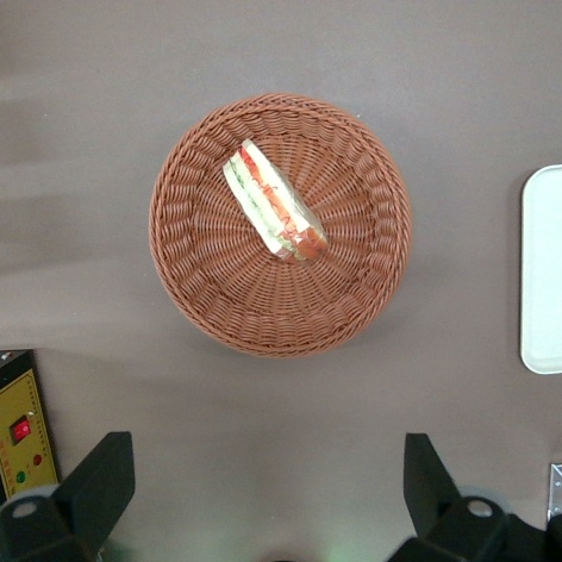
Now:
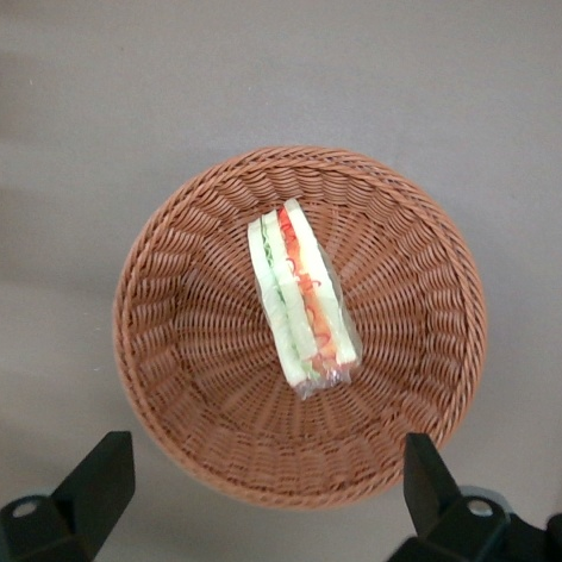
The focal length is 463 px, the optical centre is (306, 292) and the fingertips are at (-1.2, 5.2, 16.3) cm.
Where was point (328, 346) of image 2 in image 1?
[290, 223]
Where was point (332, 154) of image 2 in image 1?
[262, 98]
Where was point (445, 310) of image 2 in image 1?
[377, 185]
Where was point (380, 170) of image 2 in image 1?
[297, 100]
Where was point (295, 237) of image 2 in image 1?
[254, 163]
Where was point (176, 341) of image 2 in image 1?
[200, 265]
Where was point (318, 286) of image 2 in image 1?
[276, 189]
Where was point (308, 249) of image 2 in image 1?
[264, 168]
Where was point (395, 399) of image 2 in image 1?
[364, 262]
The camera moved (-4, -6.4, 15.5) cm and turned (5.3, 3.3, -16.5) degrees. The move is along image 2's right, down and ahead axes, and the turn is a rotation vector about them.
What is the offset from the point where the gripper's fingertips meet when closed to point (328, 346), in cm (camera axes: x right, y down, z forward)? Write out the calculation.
Same point in image 1: (290, 223)
Lens distortion: small
With the camera's turn undone = (290, 223) rotated by (-5.3, -3.3, 16.5) degrees = (278, 260)
Disparity in y = 260 - 346 = -86 px
Pixels from centre = 260 - 292 = -32 px
Depth = (focal length * move down - pixels from centre * move ahead) / disparity = (463 * (-6.4) - (-32) * 15.5) / (-86) = (-2963.2 - (-496)) / (-86) = -2467.2 / (-86) = 28.7 cm
Right of the camera = (x - centre x) * depth / focal length = (328 - 306) * 28.7 / 463 = 1.4 cm
Down from the camera = (y - centre y) * depth / focal length = (346 - 292) * 28.7 / 463 = 3.3 cm
From the fingertips = (right, down, depth) - fingertips = (1.4, 3.3, 28.7) - (-1.2, 5.2, 16.3) = (2.6, -1.9, 12.4) cm
If I closed now, would that point be between the fingertips? no
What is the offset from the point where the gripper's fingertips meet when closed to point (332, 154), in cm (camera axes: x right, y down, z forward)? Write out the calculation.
Same point in image 1: (262, 98)
Lens distortion: small
With the camera's turn undone = (262, 98) rotated by (-5.3, -3.3, 16.5) degrees = (287, 137)
Disparity in x = 287 - 332 = -45 px
Pixels from centre = 287 - 306 = -19 px
Depth = (focal length * move right - pixels from centre * move ahead) / disparity = (463 * (-4) - (-19) * 15.5) / (-45) = (-1852 - (-294.5)) / (-45) = -1557.5 / (-45) = 34.6 cm
Right of the camera = (x - centre x) * depth / focal length = (332 - 306) * 34.6 / 463 = 1.9 cm
Down from the camera = (y - centre y) * depth / focal length = (154 - 292) * 34.6 / 463 = -10.3 cm
From the fingertips = (right, down, depth) - fingertips = (1.9, -10.3, 34.6) - (-1.2, 5.2, 16.3) = (3.1, -15.5, 18.3) cm
If I closed now, would that point be between the fingertips? no
